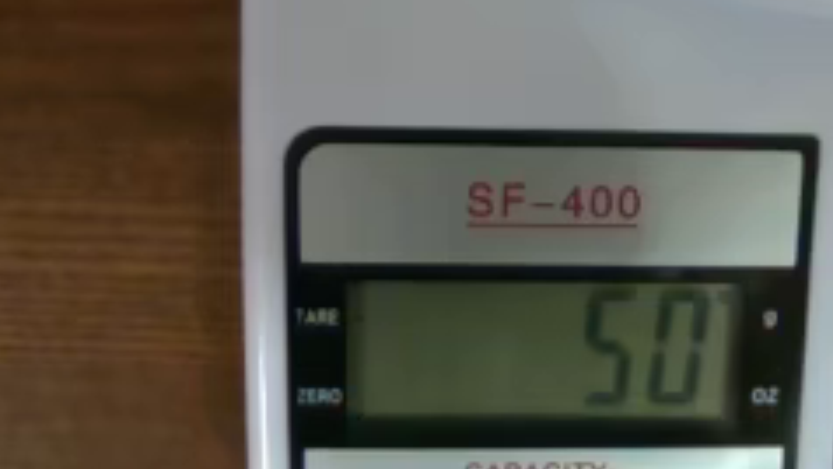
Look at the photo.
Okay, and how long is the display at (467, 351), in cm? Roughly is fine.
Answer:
Approximately 5cm.
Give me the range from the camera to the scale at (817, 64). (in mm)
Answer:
Approximately 146mm.
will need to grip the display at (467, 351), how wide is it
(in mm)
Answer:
Approximately 17mm.
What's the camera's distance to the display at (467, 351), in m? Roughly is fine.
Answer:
Approximately 0.15m.
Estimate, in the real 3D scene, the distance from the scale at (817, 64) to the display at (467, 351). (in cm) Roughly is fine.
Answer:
Approximately 6cm.
